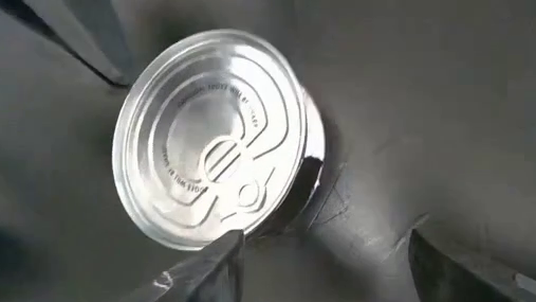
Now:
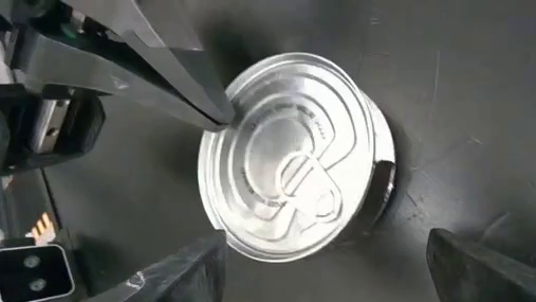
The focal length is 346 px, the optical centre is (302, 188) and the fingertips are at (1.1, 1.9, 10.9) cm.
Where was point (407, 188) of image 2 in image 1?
[335, 183]
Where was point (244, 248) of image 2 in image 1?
[153, 234]
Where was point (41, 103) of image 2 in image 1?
out of view
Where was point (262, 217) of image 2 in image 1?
[180, 201]
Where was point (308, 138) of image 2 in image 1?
[238, 123]
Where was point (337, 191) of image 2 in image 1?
[262, 182]
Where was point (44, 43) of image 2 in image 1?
out of view
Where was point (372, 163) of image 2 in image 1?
[301, 157]
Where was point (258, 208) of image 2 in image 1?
[177, 191]
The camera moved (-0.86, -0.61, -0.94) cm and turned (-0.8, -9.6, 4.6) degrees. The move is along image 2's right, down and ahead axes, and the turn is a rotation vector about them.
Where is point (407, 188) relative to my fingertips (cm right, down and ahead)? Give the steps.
Match in image 1: (335, 183)
Lens distortion: small
Corrected for the turn = (335, 183) rotated by (0.8, 9.6, -4.6) degrees = (394, 173)
Shift in y = 173 − 188 = -15 px
Pixels from centre = 173 − 188 = -15 px
Depth = (focal length × move down − pixels from centre × move ahead) ÷ shift = (346 × (-0.61) − (-15) × (-0.94)) ÷ (-15) = (-211.06 − 14.1) ÷ (-15) = -225.16 ÷ (-15) = 15.0 cm
Right of the camera = (x − centre x) × depth ÷ focal length = (407 − 302) × 15.0 ÷ 346 = 4.6 cm
Down from the camera = (y − centre y) × depth ÷ focal length = (188 − 188) × 15.0 ÷ 346 = 0.0 cm
From the fingertips = (right, down, depth) − fingertips = (4.6, 0.0, 15.0) − (1.1, 1.9, 10.9) = (3.5, -1.9, 4.1) cm
Would closing now pinch that exact spot? no
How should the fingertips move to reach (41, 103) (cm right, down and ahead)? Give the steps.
Match in image 1: out of view, so can't triangulate
Depth by eye ≈ 17.1 cm
Right of the camera = (x − centre x) × depth ÷ focal length = (41 − 302) × 17.1 ÷ 346 = -12.9 cm
Down from the camera = (y − centre y) × depth ÷ focal length = (103 − 188) × 17.1 ÷ 346 = -4.2 cm
From the fingertips = (right, down, depth) − fingertips = (-12.9, -4.2, 17.1) − (1.1, 1.9, 10.9) = (-14.0, -6.1, 6.2) cm
Would closing now pinch that exact spot? no
